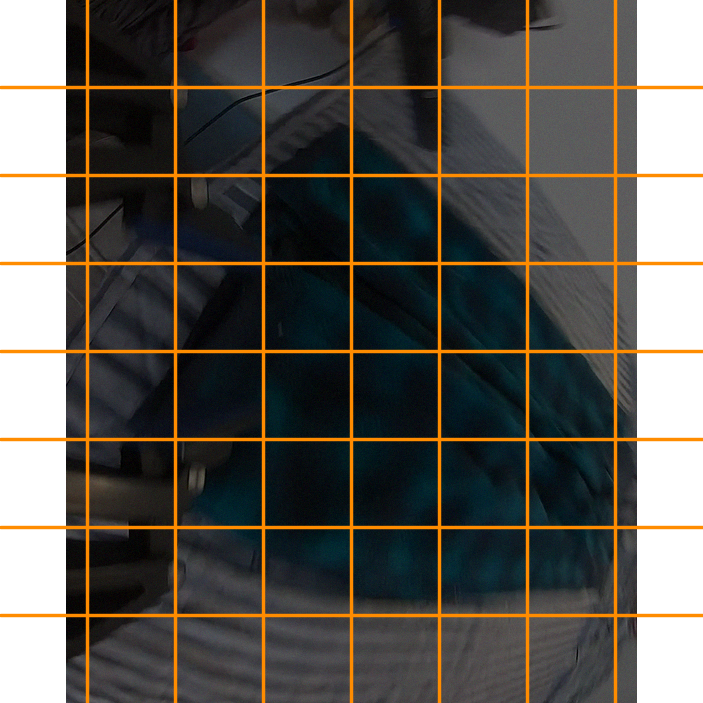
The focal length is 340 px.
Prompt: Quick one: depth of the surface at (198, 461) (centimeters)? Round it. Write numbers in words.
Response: Eight centimetres

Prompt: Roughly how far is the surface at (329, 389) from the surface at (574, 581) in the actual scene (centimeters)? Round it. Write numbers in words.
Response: Forty-one centimetres

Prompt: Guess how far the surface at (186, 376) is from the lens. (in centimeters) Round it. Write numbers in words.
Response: Fourteen centimetres

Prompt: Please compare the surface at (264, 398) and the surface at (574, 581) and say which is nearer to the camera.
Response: The surface at (264, 398)

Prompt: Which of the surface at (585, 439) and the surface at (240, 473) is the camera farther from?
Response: The surface at (585, 439)

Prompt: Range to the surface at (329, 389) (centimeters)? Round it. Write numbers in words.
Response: Seventeen centimetres

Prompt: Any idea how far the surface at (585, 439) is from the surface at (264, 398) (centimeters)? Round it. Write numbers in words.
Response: Thirty-four centimetres

